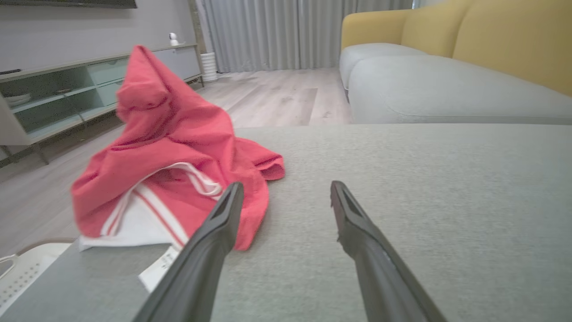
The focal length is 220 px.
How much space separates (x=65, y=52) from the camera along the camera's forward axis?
4.978 feet

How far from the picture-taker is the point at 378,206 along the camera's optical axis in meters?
0.217

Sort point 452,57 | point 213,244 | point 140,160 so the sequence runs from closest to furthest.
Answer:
point 213,244, point 140,160, point 452,57

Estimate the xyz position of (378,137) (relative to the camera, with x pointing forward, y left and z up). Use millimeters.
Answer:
(346, -146, 53)

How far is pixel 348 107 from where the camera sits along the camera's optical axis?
166.6cm

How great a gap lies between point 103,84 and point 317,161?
194.7 cm

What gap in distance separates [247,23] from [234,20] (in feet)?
0.669

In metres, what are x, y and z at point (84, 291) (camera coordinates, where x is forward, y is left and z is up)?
(0.180, 0.176, -0.105)

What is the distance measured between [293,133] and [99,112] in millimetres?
1768

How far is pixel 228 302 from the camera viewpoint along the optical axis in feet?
0.527

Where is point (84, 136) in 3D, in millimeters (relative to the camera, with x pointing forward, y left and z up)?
(1582, 1523, 260)

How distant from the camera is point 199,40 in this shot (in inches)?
111.65

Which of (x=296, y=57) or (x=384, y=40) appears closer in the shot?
(x=384, y=40)

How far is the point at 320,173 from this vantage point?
273 millimetres

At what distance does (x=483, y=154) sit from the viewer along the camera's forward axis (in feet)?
0.896

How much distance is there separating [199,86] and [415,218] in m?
3.065

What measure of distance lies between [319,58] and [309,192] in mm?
3566

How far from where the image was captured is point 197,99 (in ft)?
0.823

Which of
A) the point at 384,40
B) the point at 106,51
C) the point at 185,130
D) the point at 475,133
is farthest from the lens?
the point at 384,40

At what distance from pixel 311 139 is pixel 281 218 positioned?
0.188 metres

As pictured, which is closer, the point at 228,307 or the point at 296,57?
the point at 228,307

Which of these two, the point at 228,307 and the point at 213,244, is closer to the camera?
the point at 213,244

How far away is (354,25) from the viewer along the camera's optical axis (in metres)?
2.357
